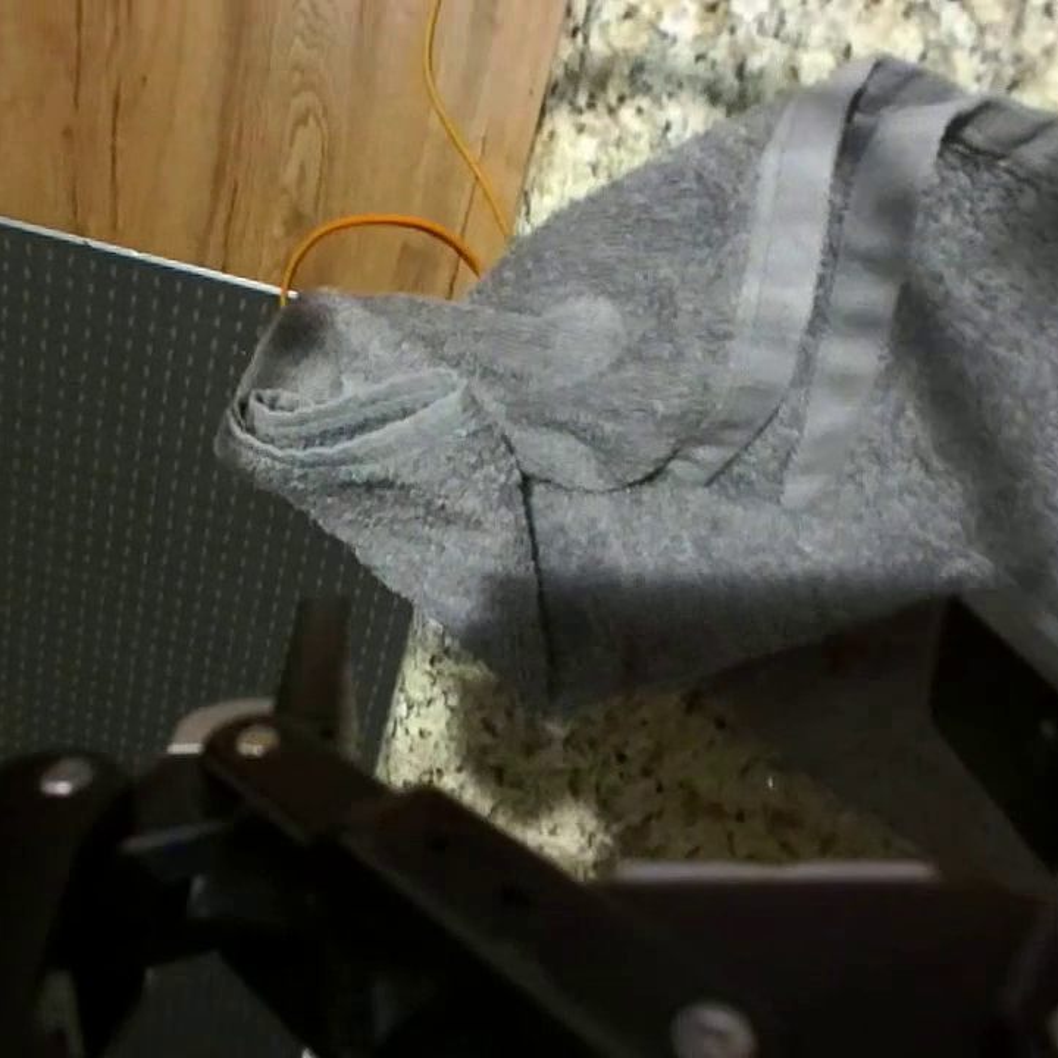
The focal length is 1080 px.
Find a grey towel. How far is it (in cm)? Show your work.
Position in the image: (898, 362)
Edges: (797, 642), (823, 86)
Apparent span = sqrt((823 - 797)^2 + (642 - 86)^2) = 557 px
True span: about 16.5 cm
Depth = focal length * true span / apparent span = 1080 * 16.5 / 557 = 32.0 cm
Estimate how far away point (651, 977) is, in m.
0.073
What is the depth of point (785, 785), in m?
0.423
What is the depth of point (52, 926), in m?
0.087
